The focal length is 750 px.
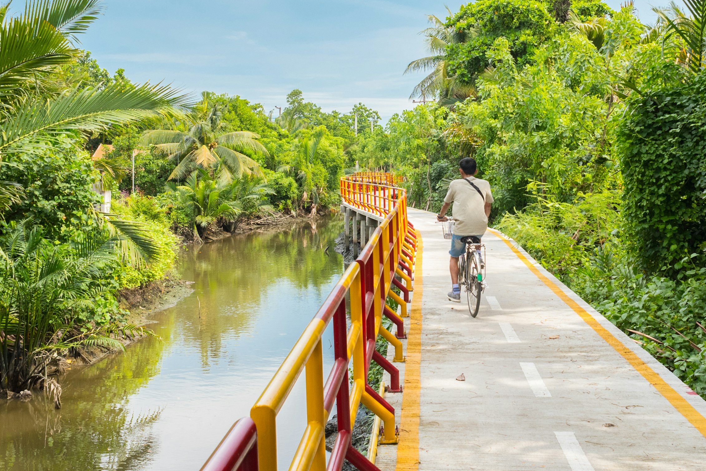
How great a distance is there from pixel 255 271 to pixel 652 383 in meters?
21.4

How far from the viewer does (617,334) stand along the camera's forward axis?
816 cm

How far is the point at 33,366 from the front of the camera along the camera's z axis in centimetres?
1131

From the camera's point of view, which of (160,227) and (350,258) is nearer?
(160,227)

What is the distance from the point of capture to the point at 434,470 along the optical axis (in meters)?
4.62

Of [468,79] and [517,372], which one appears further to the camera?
[468,79]

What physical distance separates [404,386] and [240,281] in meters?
18.5

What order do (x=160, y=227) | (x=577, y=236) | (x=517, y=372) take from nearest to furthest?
1. (x=517, y=372)
2. (x=577, y=236)
3. (x=160, y=227)

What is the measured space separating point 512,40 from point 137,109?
91.6 feet

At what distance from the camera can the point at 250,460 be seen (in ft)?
6.22

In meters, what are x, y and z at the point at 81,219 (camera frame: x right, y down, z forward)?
(-4.75, -0.27, 12.95)

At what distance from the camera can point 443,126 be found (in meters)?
38.2

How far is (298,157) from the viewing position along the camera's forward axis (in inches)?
1931

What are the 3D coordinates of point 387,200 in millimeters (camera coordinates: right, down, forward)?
(1150, -1149, 24896)

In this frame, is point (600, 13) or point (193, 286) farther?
point (600, 13)

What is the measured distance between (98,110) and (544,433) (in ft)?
31.6

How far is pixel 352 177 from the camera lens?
46825mm

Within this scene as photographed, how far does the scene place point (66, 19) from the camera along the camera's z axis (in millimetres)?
11263

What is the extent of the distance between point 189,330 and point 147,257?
275 centimetres

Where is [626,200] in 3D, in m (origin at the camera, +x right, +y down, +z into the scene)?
(4.01, -0.52, 11.11)

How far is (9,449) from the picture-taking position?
30.9ft

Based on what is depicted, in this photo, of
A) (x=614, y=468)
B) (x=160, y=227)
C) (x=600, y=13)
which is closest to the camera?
(x=614, y=468)

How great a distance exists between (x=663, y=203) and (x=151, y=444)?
755cm
